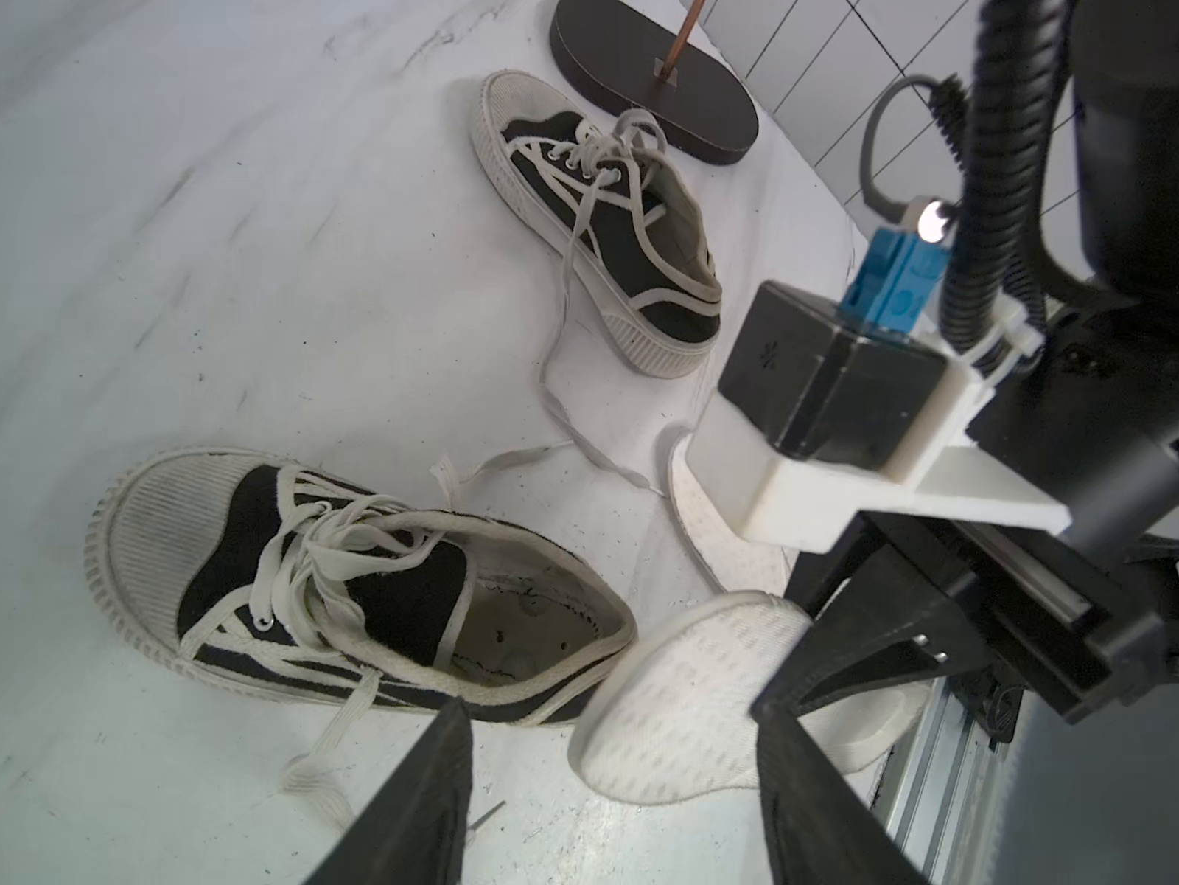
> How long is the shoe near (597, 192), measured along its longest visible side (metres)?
0.230
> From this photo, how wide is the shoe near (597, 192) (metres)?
0.093
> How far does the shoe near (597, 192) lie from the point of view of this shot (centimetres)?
30.3
